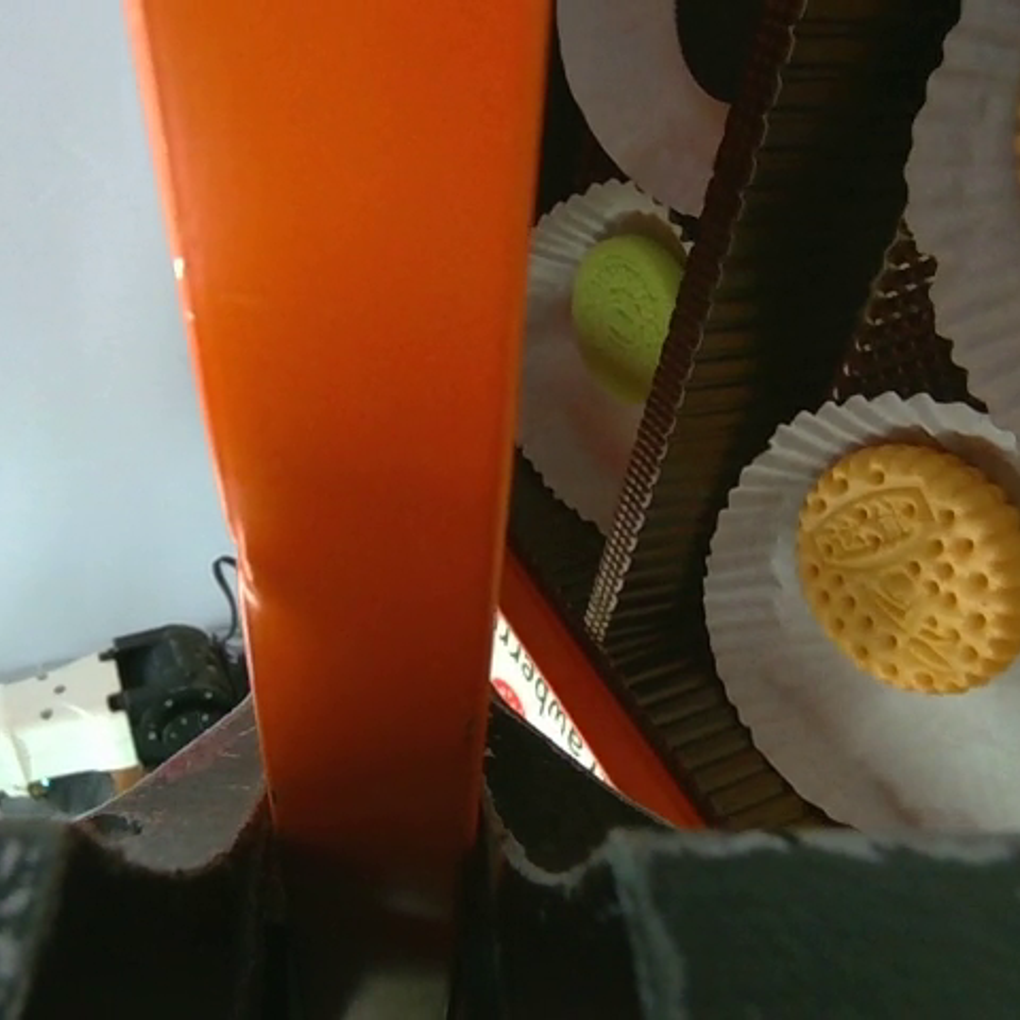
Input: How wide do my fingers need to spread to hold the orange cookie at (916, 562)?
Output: That'd be about 0.071 m.
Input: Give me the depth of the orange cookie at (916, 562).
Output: The orange cookie at (916, 562) sits about 0.272 m away.
